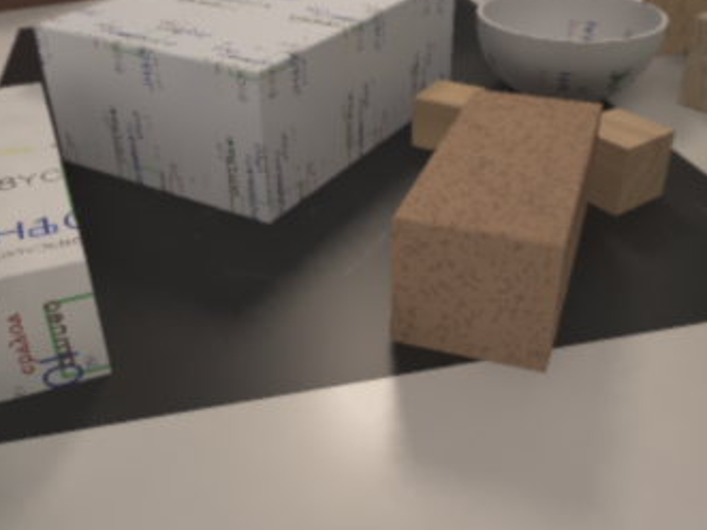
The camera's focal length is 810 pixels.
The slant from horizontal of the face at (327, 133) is 90 deg.
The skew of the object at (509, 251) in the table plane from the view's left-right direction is 70 deg.
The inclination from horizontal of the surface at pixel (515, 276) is 90 deg.
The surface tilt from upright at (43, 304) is 0 deg.
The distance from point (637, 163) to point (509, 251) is 5 inches.
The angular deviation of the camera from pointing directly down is 57 deg.
